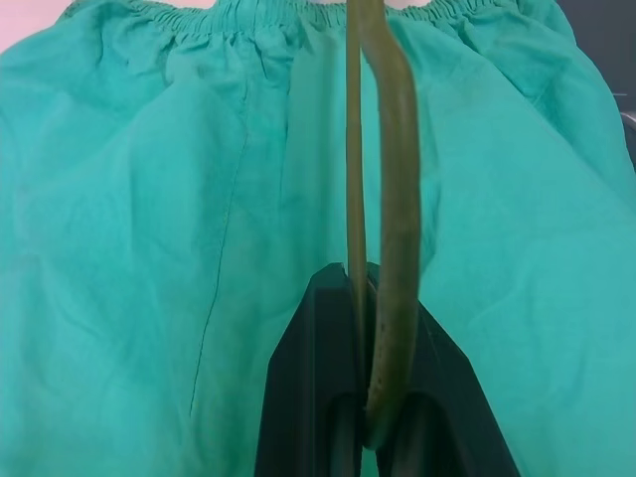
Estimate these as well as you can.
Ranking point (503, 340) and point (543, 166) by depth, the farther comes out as point (543, 166).
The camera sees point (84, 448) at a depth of 12.0 cm.
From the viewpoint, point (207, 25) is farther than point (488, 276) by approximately 7.8 cm.
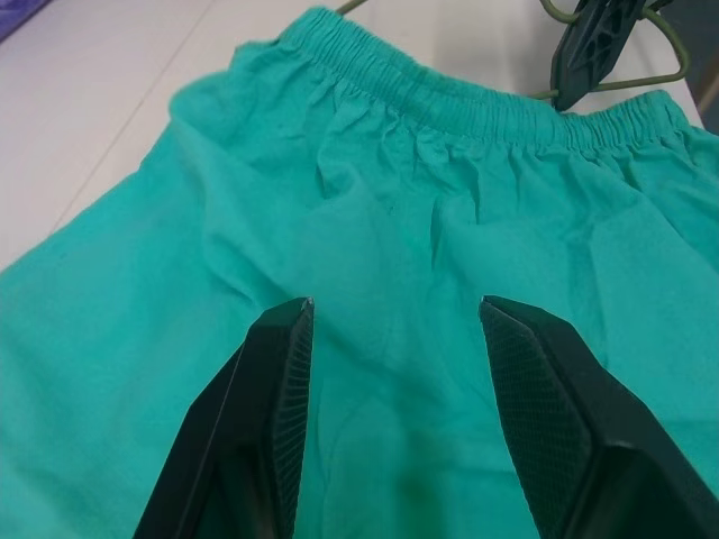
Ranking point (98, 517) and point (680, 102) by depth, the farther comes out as point (680, 102).
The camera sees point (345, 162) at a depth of 21.7 cm.
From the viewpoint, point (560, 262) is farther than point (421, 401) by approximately 3.8 cm.
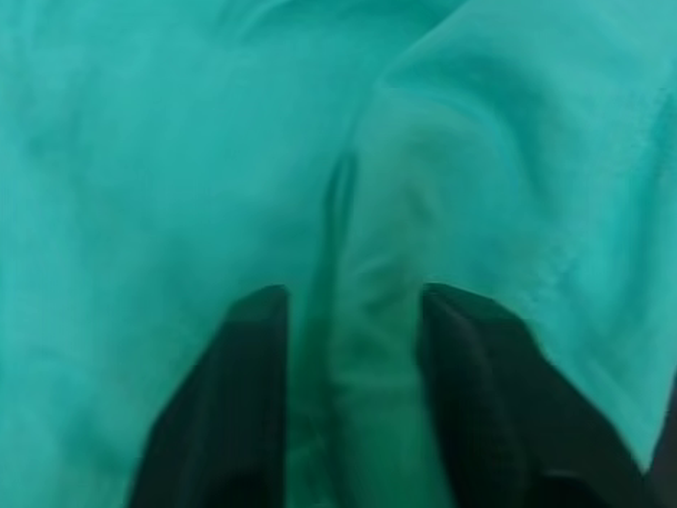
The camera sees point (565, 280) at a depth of 10.2 cm.
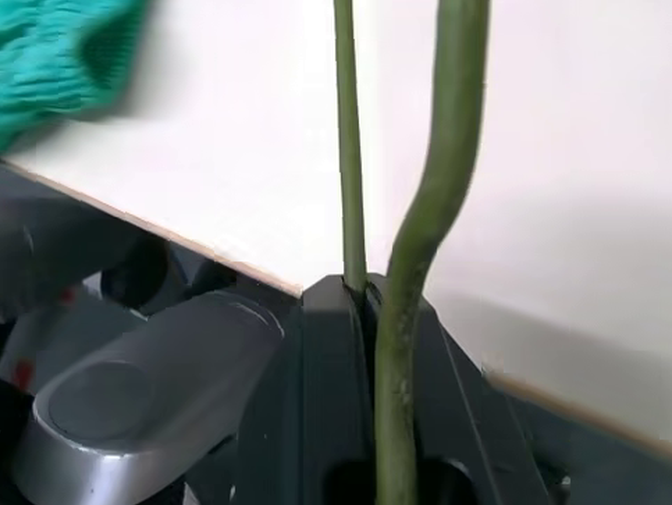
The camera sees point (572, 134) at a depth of 13.9 cm.
